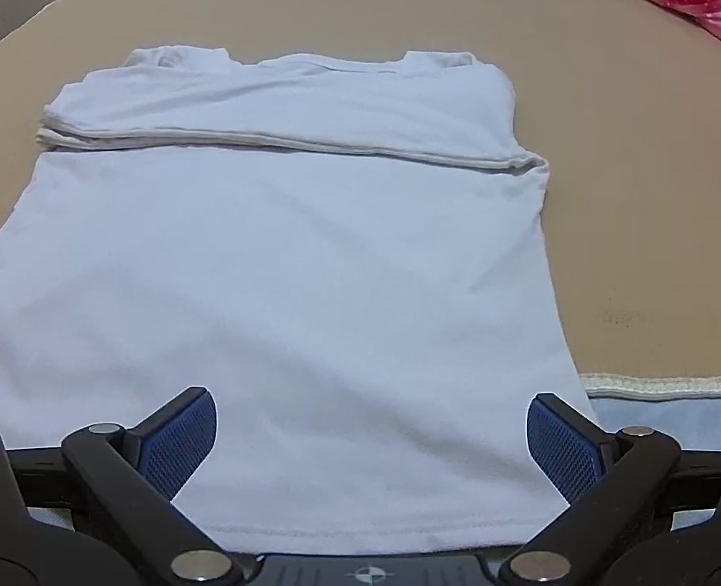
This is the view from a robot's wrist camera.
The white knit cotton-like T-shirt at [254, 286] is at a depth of forty-one centimetres.
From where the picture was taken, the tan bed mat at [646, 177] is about fifty-five centimetres away.
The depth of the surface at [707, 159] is sixty centimetres.
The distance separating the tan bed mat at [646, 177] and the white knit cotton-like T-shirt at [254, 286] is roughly forty-two centimetres.
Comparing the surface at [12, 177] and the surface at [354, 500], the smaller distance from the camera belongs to the surface at [354, 500].
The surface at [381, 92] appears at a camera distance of sixty-two centimetres.
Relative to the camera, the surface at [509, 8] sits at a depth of ninety-three centimetres.
